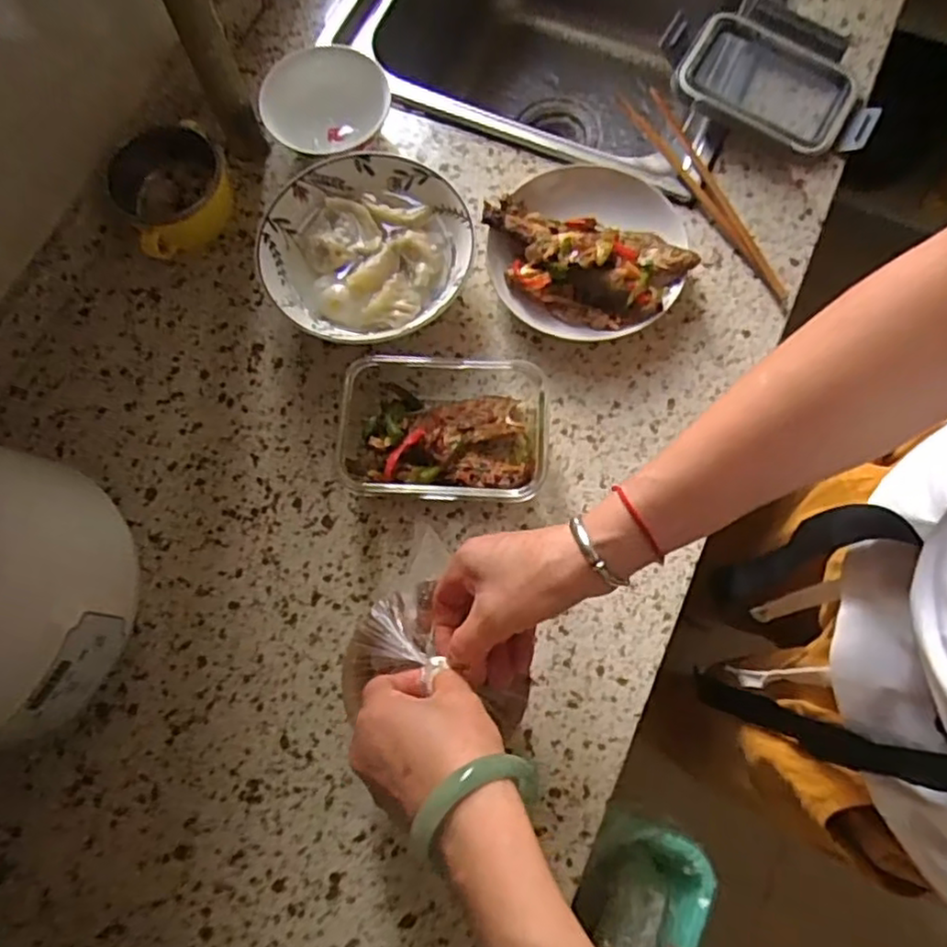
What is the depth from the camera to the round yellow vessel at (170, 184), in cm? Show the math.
Edge pixels: (170, 124), (170, 260)
Real size parallel to the image plane ≈ 12.0 cm
Size in the image = 260 - 124 = 136 px
Focal length ≈ 670 px
Distance = focal length * real size / size in the image = 670 * 12.0 / 136 = 59.1 cm
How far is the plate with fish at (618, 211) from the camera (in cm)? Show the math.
Edge pixels: (487, 247), (687, 247)
Real size parallel to the image plane ≈ 16.9 cm
Size in the image = 687 - 487 = 200 px
Distance = focal length * real size / size in the image = 670 * 16.9 / 200 = 56.6 cm
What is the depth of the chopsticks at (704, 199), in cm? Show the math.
Edge pixels: (627, 100), (785, 310)
Real size parallel to the image plane ≈ 23.4 cm
Size in the image = sqrt((785 - 627)^2 + (310 - 100)^2) = 263 px
Distance = focal length * real size / size in the image = 670 * 23.4 / 263 = 59.6 cm
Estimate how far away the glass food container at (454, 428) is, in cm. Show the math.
Edge pixels: (337, 429), (547, 429)
Real size parallel to the image plane ≈ 16.4 cm
Size in the image = 547 - 337 = 210 px
Distance = focal length * real size / size in the image = 670 * 16.4 / 210 = 52.3 cm
